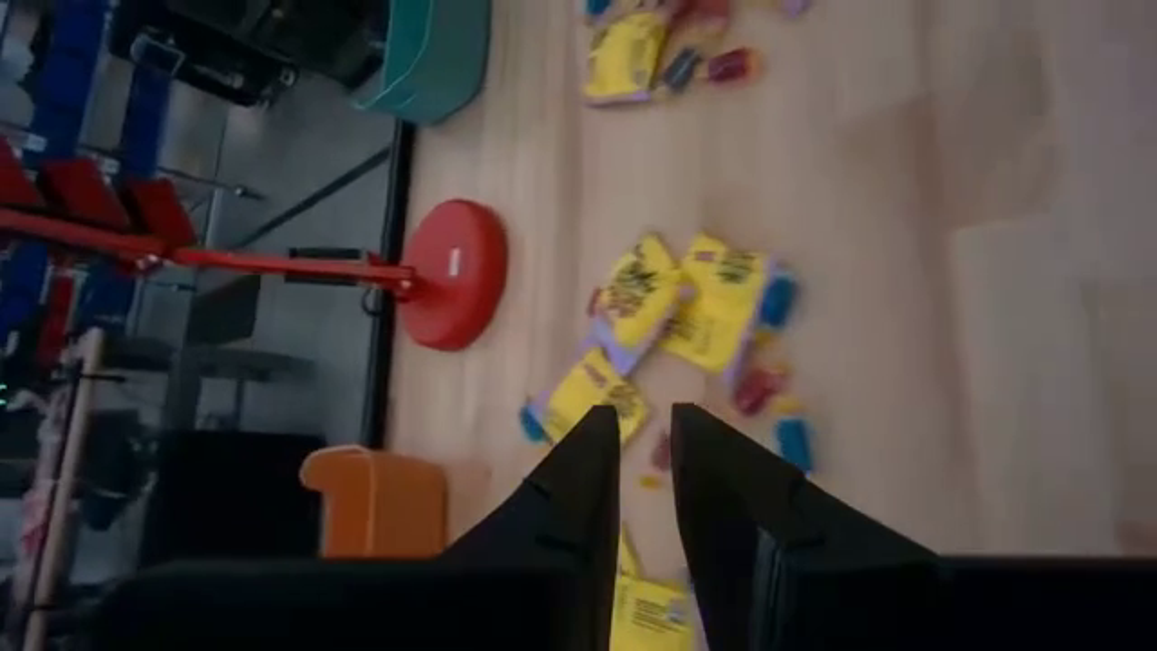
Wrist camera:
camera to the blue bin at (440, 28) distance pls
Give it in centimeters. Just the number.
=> 56.0
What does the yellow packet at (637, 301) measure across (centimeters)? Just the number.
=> 6.0
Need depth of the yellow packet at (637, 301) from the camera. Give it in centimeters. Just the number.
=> 39.8
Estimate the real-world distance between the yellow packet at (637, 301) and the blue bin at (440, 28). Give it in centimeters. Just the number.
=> 36.1
